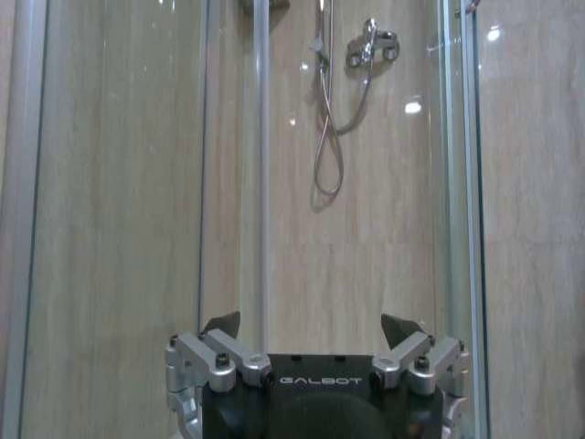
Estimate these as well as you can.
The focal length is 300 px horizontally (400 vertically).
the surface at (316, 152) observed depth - 1.207 m
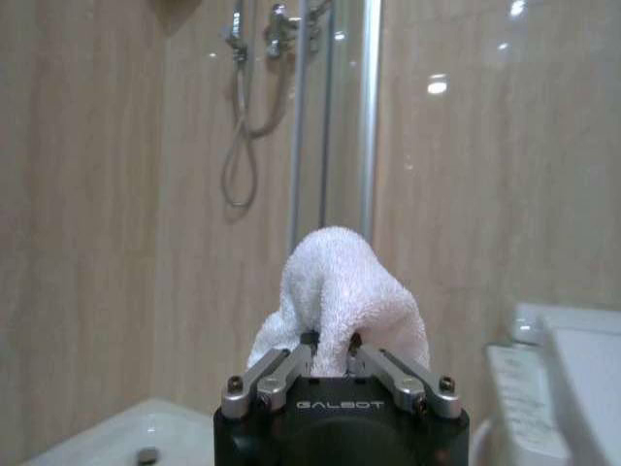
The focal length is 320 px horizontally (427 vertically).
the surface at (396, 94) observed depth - 0.911 m
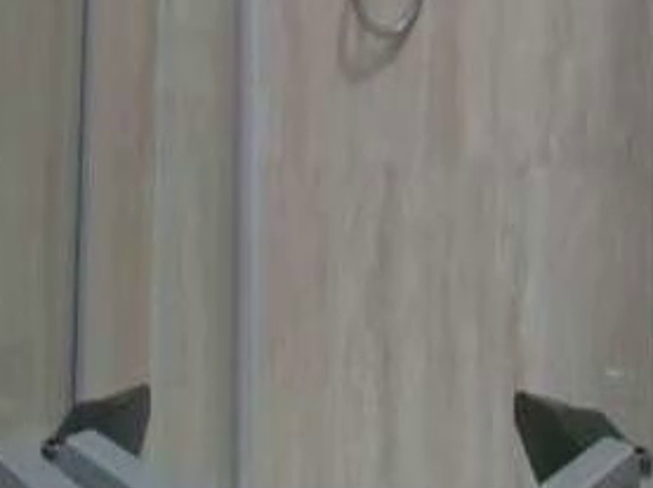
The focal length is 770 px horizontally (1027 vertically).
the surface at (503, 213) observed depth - 1.124 m
